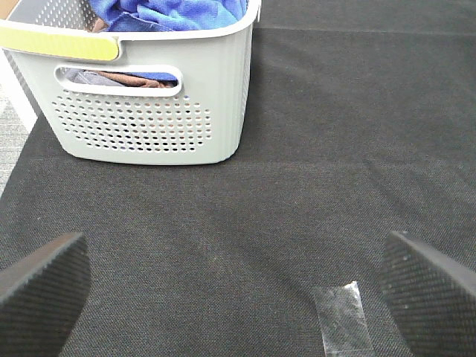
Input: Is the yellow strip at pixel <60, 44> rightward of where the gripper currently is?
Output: no
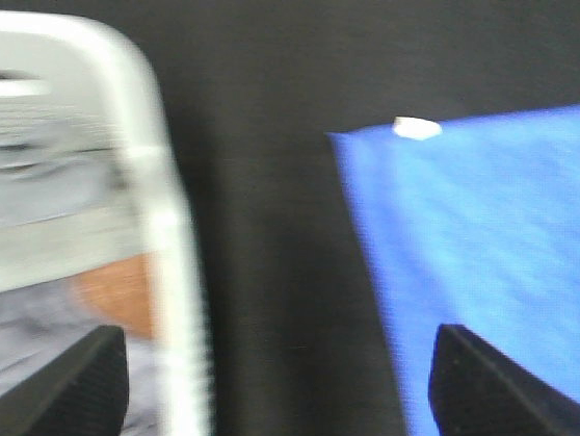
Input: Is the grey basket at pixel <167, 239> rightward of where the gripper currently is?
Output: no
